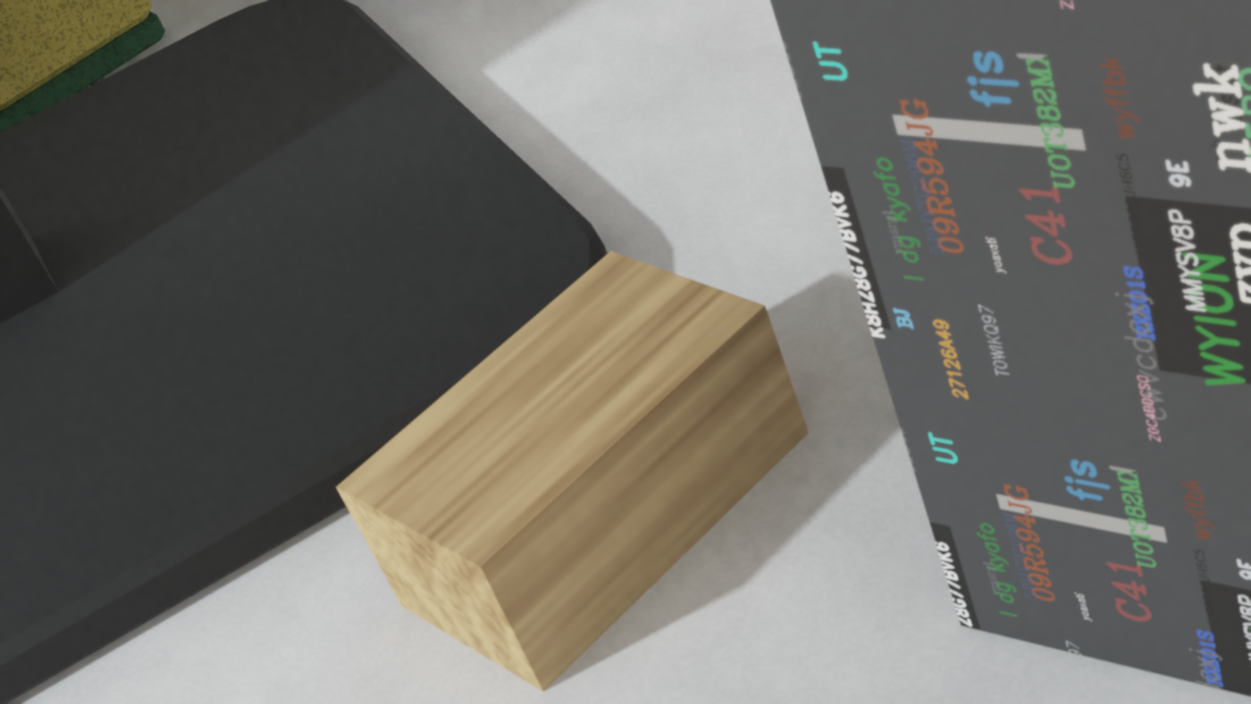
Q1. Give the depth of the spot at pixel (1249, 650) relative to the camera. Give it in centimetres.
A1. 22.2 cm.

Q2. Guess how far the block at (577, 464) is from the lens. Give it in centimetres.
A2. 26.0 cm.

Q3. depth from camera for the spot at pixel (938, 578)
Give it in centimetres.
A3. 25.8 cm.

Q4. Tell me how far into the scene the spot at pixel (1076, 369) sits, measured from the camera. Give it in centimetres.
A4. 20.7 cm.

